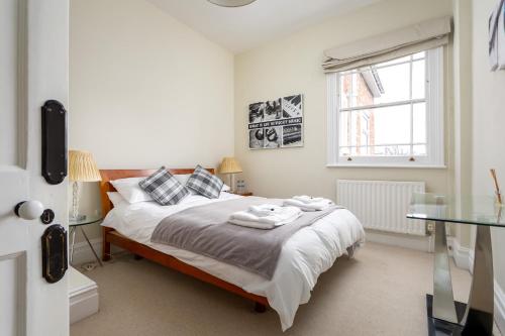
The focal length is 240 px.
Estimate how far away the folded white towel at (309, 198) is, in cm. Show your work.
Edges: (292, 197), (331, 201)
True span ≈ 40.8 cm
Span in pixels = √((331 − 292)² + (201 − 197)²) = 39 px
Depth = focal length × true span / span in pixels = 240 × 40.8 / 39 = 251.1 cm
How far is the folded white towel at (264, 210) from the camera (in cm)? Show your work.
Edges: (247, 211), (282, 207)
True span ≈ 28.9 cm
Span in pixels = √((282 − 247)² + (211 − 207)²) = 35 px
Depth = focal length × true span / span in pixels = 240 × 28.9 / 35 = 198.2 cm
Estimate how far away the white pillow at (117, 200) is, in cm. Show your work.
Edges: (107, 192), (128, 204)
True span ≈ 26.6 cm
Span in pixels = √((128 − 107)² + (204 − 192)²) = 24 px
Depth = focal length × true span / span in pixels = 240 × 26.6 / 24 = 266.0 cm
